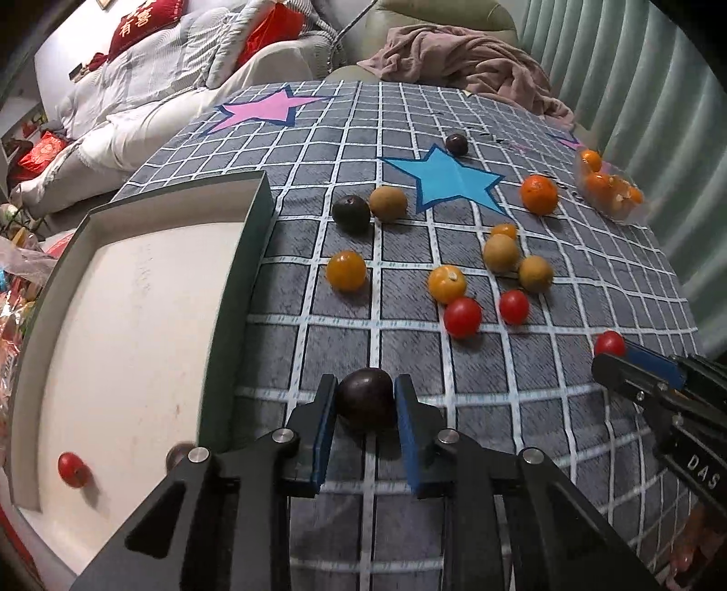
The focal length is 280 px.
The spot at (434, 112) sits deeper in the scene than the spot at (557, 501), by 11.7 inches.
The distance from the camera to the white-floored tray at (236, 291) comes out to 5.3 inches.
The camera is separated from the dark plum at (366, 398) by 4.1 inches.
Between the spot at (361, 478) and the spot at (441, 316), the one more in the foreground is the spot at (361, 478).
